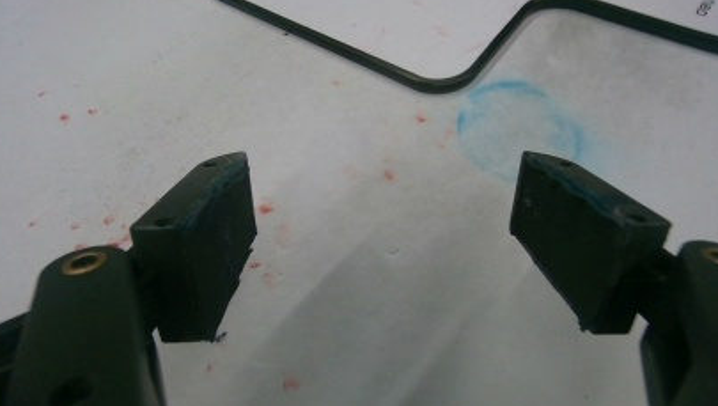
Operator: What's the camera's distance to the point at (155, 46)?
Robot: 18.9 cm.
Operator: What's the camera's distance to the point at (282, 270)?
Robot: 12.4 cm.
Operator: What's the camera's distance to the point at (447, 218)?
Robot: 12.8 cm.
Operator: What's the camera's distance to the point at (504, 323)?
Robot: 11.0 cm.
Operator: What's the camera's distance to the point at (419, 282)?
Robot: 11.8 cm.
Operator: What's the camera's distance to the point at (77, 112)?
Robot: 17.0 cm.
